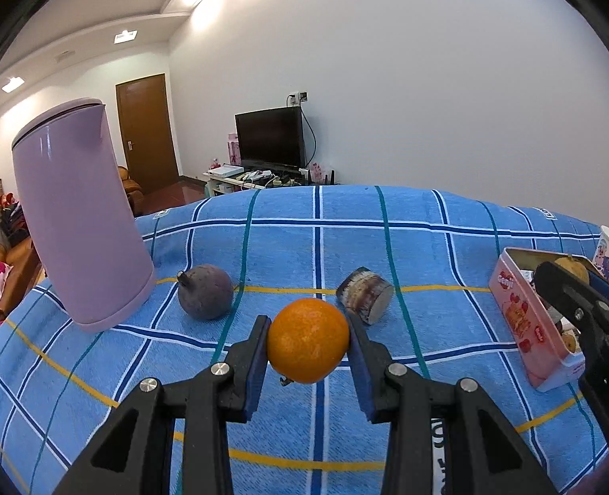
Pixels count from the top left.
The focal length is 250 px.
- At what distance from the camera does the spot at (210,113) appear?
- ~2465 mm.
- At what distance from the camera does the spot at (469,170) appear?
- ~996 mm.
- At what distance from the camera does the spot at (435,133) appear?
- ~1048 mm.
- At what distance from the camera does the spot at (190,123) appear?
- ~2958 mm.
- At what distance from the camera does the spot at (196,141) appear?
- ~3005 mm.
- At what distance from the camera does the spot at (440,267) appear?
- ~240 mm.
